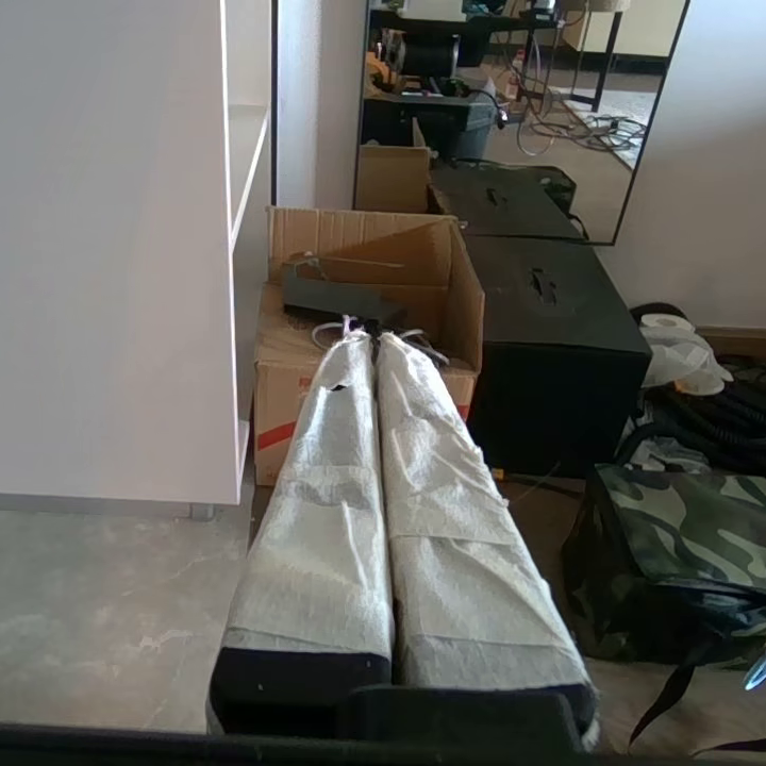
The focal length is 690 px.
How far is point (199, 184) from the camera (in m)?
0.639
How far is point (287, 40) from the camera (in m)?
1.102
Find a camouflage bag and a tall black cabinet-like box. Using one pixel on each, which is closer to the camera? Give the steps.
Camouflage bag: pixel (728, 576), depth ~ 75.8 cm
Tall black cabinet-like box: pixel (567, 352), depth ~ 97.2 cm
Comparison: 75.8 < 97.2
Closer: camouflage bag
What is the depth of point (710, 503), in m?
0.843
